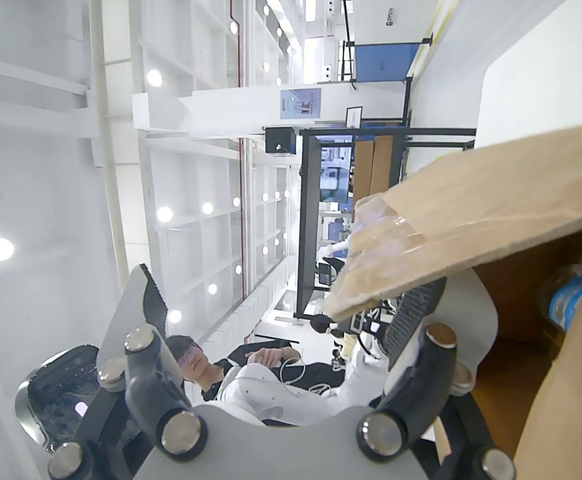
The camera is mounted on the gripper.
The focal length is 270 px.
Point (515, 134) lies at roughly 44.6cm from the camera.
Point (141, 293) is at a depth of 9.9cm.
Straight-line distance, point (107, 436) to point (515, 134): 62.2cm.
